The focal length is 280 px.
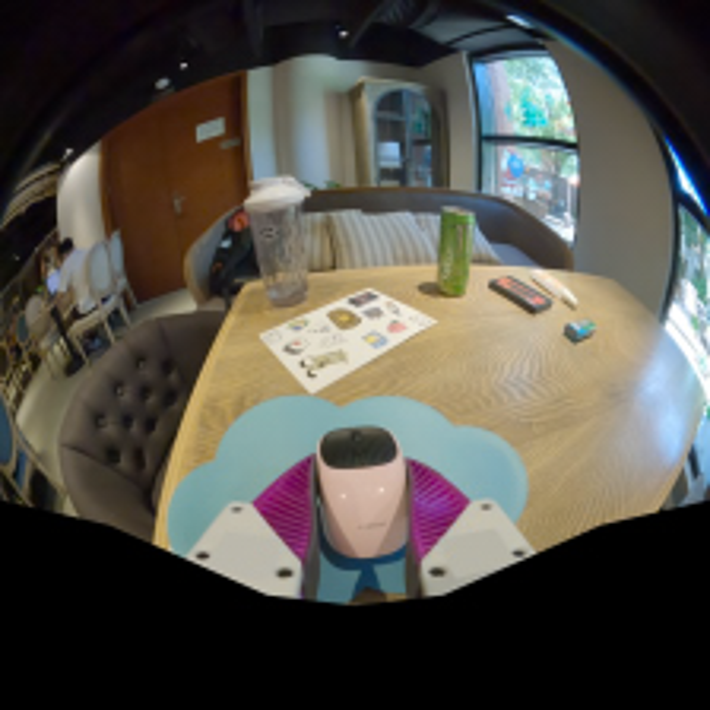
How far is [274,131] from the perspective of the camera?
1.920m

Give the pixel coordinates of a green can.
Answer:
(454, 248)

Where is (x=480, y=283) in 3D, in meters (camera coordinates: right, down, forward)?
(0.246, -0.139, 0.496)

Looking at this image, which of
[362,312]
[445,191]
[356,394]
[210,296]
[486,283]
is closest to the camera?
[356,394]

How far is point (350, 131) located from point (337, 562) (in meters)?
3.006

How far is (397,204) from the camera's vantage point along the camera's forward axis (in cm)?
130.2

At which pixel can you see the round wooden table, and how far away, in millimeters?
[445,397], 279 millimeters

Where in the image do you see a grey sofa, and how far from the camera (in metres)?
(122, 388), 0.441 metres

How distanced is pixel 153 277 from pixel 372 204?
255.4 centimetres

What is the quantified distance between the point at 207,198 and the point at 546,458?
3059 millimetres

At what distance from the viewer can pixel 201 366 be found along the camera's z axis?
61.4cm

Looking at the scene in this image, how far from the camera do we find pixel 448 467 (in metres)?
0.213

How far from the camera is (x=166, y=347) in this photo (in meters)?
0.568

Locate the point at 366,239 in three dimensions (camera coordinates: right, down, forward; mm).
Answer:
(45, -493, 1120)

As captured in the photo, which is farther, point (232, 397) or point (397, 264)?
point (397, 264)

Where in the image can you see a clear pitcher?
(280, 239)

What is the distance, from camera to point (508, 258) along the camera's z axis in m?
1.143

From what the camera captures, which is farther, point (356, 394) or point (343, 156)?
point (343, 156)

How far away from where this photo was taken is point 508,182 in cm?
163.0

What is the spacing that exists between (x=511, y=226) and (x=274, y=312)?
148.6 centimetres

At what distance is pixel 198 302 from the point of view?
3.375 ft

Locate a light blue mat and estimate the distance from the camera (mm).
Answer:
(239, 483), 210 mm

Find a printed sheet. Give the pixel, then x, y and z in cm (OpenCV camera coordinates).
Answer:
[343, 331], at (-1.6, -3.2, 38.5)
